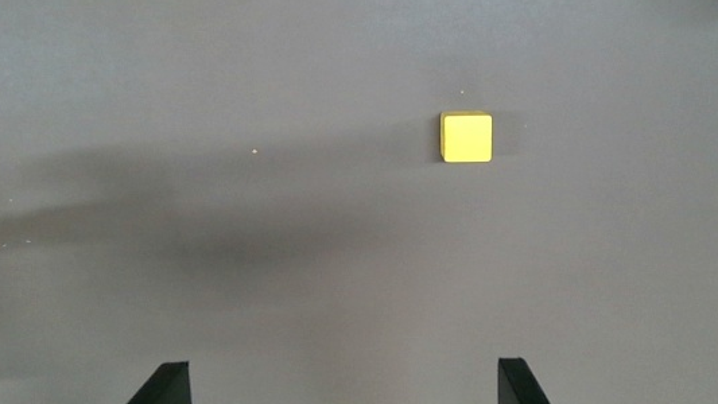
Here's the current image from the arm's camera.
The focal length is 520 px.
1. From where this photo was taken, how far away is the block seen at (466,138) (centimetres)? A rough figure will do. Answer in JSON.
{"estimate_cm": 54}
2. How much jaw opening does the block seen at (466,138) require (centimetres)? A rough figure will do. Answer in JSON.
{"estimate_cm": 5}
